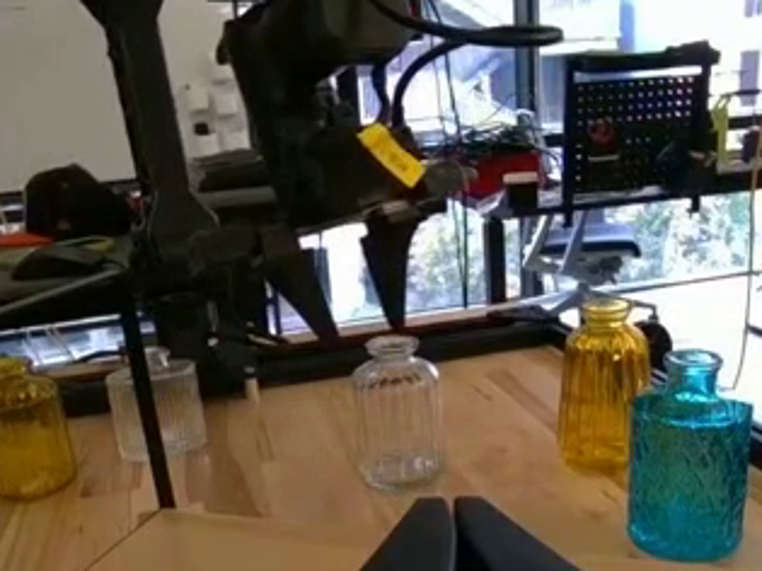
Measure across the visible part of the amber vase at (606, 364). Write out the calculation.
Physical size ≈ 11.8 cm
Endpoints: (597, 470), (613, 299)
Size in pixels = sqrt((613 - 597)^2 + (470 - 299)^2) = 172 px
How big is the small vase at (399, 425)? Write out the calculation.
Physical size ≈ 10.6 cm
Endpoints: (394, 336), (403, 488)
Size in pixels = sqrt((403 - 394)^2 + (488 - 336)^2) = 152 px
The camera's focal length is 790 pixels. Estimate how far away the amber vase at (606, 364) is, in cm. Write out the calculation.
Depth = focal length * physical size / size in pixels = 790 * 11.8 / 172 = 54.2 cm
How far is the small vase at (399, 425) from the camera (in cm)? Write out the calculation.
Depth = focal length * physical size / size in pixels = 790 * 10.6 / 152 = 55.1 cm
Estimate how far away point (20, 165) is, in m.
3.060
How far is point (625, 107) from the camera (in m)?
2.328
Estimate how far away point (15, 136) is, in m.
3.021
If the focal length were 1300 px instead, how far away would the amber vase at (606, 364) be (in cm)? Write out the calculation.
Depth = focal length * physical size / size in pixels = 1300 * 11.8 / 172 = 89.2 cm
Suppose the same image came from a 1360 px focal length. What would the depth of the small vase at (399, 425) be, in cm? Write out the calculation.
Depth = focal length * physical size / size in pixels = 1360 * 10.6 / 152 = 94.8 cm
